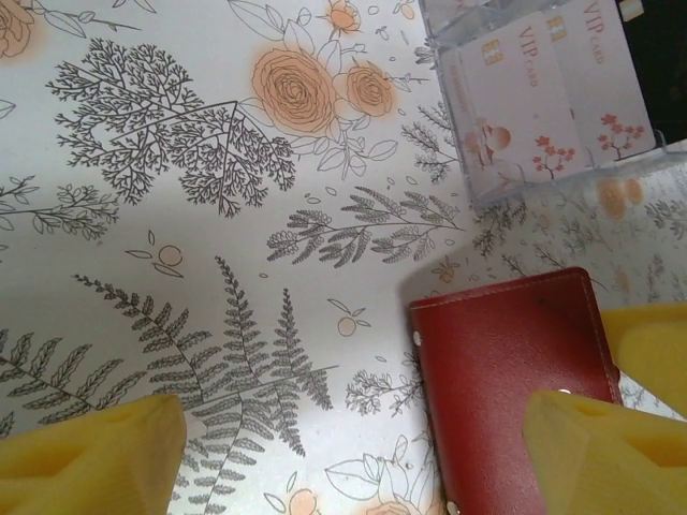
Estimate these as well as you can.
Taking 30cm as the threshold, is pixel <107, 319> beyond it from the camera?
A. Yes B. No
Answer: B.
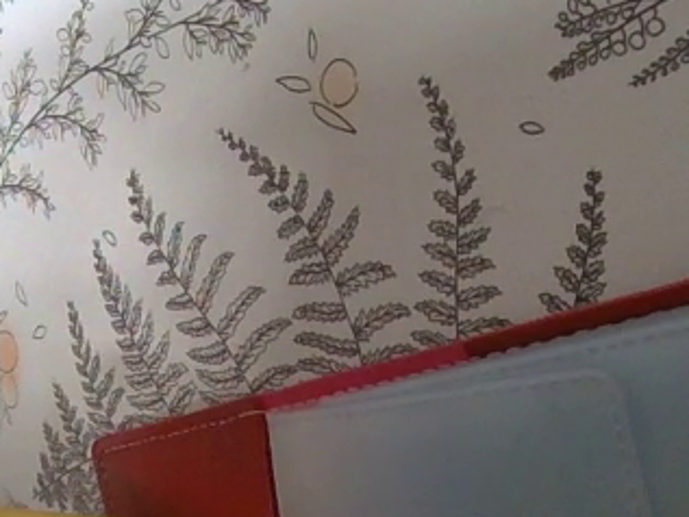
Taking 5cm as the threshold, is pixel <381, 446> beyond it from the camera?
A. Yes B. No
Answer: A.
